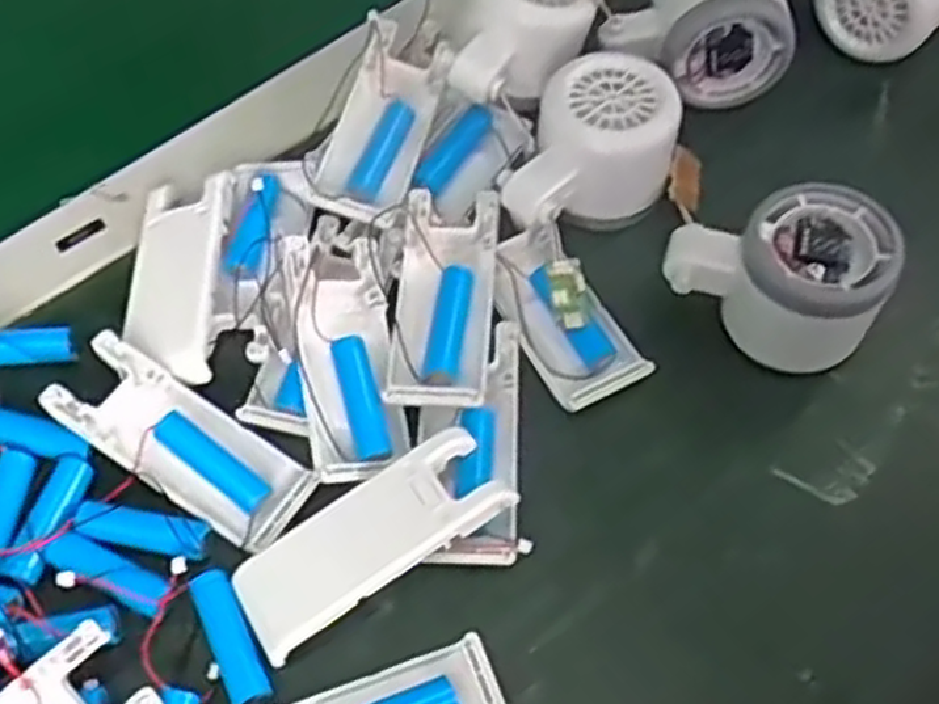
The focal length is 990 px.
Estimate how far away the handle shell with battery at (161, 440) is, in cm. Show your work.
Opposite edges: (53, 384), (275, 539)
Real span ≈ 10.4 cm
Span in the image = √((275 − 53)² + (539 − 384)²) = 271 px
Depth = focal length × real span / span in the image = 990 × 10.4 / 271 = 38.0 cm
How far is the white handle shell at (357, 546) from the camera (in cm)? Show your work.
Opposite edges: (241, 606), (477, 442)
Real span ≈ 10.5 cm
Span in the image = √((477 − 241)² + (606 − 442)²) = 287 px
Depth = focal length × real span / span in the image = 990 × 10.5 / 287 = 36.2 cm
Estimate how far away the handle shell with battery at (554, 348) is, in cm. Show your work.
Opposite edges: (506, 238), (613, 395)
Real span ≈ 7.9 cm
Span in the image = √((613 − 506)² + (395 − 238)²) = 190 px
Depth = focal length × real span / span in the image = 990 × 7.9 / 190 = 41.2 cm
